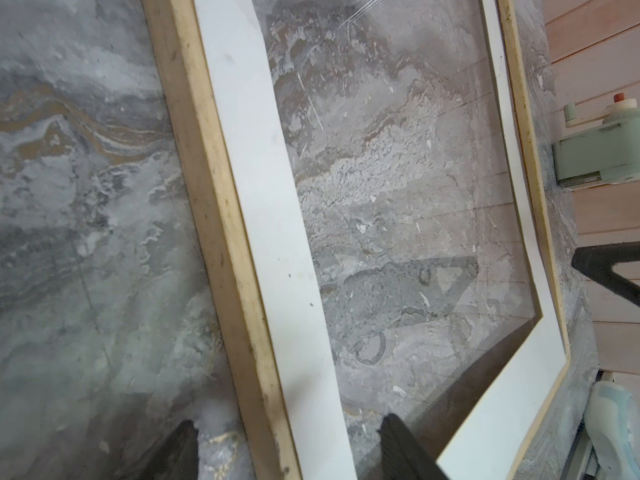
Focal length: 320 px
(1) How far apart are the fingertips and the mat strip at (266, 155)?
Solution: Measured from the fingertips, the mat strip at (266, 155) is 85 millimeters away.
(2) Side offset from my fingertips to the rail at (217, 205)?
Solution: The side offset from the fingertips to the rail at (217, 205) works out to 21 millimeters left.
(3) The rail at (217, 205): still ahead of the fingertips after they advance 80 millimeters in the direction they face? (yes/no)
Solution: no
